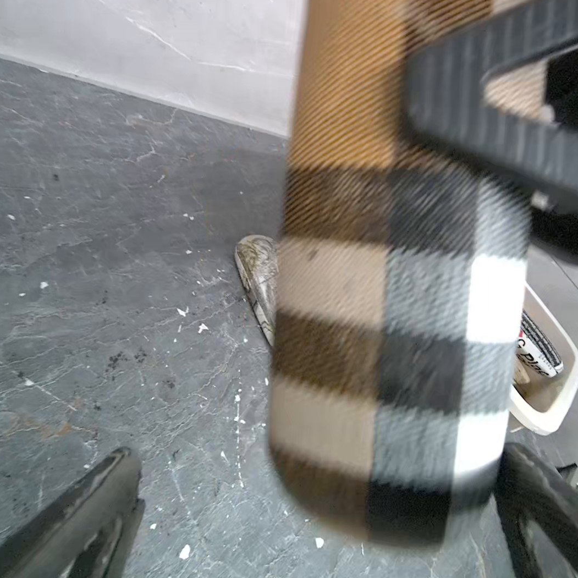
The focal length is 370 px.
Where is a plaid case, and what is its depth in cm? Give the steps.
Location: (406, 230)
Endpoints: (283, 232), (525, 250)
Size in the image = sqrt((525 - 283)^2 + (250 - 232)^2) = 243 px
Real size: about 5.1 cm
Depth = focal length * real size / size in the image = 370 * 5.1 / 243 = 7.8 cm
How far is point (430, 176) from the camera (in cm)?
7.2
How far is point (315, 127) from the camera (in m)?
0.081
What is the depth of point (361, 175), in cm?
7.6
